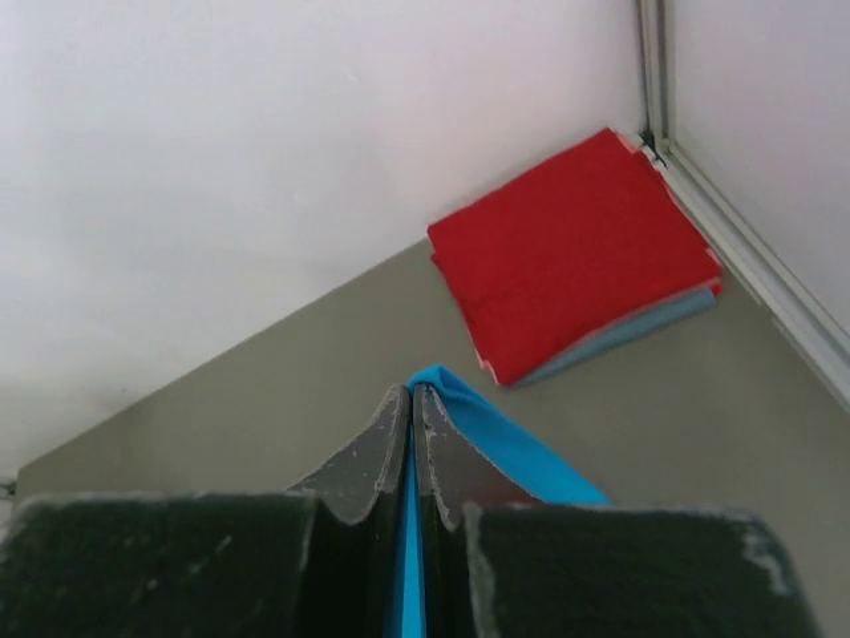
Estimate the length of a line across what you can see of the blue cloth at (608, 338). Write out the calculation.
Physical span ≈ 18.9 cm
Edge pixels: (533, 371), (712, 294)
Span in the image = sqrt((712 - 533)^2 + (371 - 294)^2) = 195 px
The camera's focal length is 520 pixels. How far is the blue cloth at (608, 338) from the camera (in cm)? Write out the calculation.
Distance = focal length * physical span / span in the image = 520 * 18.9 / 195 = 50.4 cm
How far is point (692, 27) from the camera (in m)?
0.490
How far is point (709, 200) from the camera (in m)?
0.610
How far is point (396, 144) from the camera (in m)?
0.589
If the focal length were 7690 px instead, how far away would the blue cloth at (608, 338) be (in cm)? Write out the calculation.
Distance = focal length * physical span / span in the image = 7690 * 18.9 / 195 = 745.3 cm
